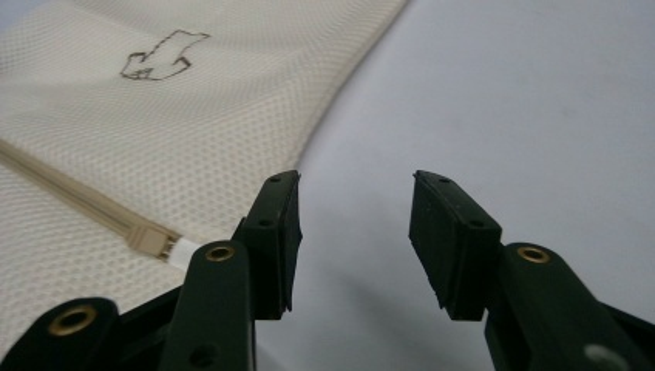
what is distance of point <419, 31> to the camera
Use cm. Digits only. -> 22.6
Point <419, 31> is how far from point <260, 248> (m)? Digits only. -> 0.207
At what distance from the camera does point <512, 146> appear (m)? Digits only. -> 0.165
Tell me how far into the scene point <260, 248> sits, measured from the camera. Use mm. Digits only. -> 73
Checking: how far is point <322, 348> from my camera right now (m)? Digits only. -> 0.124
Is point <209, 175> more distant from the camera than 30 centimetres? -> no
